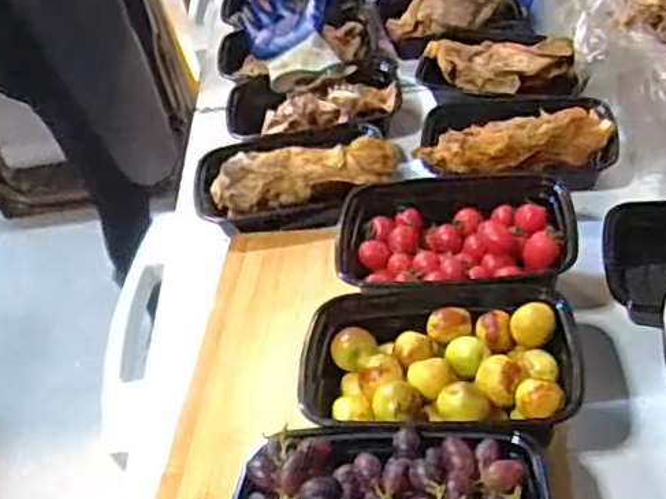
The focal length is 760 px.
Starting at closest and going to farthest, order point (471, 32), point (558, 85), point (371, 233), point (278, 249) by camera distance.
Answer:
point (371, 233), point (278, 249), point (558, 85), point (471, 32)

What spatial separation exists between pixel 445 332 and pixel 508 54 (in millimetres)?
507

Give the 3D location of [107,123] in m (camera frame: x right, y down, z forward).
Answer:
(-0.444, -0.248, 1.623)

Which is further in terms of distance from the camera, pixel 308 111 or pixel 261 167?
pixel 308 111

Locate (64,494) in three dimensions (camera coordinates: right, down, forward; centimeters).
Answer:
(-60.3, 56.1, 179.1)

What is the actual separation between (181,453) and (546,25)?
0.726 metres

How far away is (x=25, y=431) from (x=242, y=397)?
58.40 inches

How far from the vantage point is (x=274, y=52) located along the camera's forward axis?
1033 mm

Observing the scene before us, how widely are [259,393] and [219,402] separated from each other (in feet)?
0.112

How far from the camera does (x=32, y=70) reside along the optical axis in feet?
4.972

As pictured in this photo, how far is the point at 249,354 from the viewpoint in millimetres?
701

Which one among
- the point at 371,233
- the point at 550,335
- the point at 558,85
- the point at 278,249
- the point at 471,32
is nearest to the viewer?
the point at 550,335

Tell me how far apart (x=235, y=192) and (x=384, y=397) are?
1.187ft

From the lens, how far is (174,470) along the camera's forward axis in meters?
0.621

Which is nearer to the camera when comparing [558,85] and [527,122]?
[527,122]

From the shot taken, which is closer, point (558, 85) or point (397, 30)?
point (558, 85)

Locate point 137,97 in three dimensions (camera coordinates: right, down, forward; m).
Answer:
(-0.389, -0.305, 1.643)

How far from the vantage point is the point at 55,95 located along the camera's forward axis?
1.566 metres

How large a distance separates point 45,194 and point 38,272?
26.3 centimetres

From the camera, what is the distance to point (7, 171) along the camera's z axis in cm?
252.1

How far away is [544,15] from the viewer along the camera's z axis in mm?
1010

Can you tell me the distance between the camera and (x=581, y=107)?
2.799ft

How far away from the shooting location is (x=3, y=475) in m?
1.855
